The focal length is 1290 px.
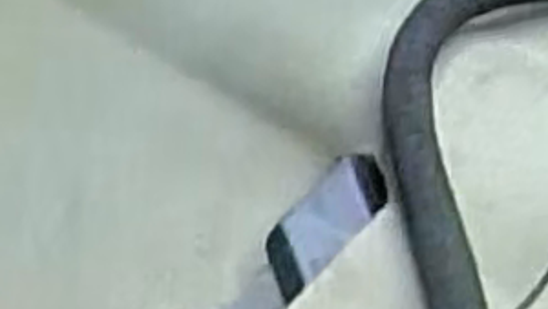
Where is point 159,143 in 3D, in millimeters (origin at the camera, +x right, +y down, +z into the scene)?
(-52, -5, 592)

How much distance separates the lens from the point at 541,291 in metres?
0.477

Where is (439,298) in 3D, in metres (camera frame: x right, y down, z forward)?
(0.060, 0.052, 0.462)

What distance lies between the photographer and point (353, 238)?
1.600 feet

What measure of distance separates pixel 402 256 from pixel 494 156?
6.9cm

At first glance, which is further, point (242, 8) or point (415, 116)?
point (242, 8)

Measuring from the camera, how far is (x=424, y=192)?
1.576 ft

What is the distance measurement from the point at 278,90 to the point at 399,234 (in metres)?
0.126

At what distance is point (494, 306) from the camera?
1.563ft

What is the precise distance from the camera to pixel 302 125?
568 mm

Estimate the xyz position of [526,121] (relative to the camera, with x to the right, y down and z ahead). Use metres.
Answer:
(0.105, -0.014, 0.528)

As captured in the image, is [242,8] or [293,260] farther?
[242,8]

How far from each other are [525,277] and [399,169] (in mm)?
62

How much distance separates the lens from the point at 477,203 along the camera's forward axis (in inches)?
19.70

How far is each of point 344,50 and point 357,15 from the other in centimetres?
1.8

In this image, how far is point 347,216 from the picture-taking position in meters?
0.506

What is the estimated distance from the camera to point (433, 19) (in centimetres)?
53.7

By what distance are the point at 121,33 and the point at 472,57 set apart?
17.3cm

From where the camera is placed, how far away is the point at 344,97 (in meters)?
0.563

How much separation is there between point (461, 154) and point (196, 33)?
158 millimetres
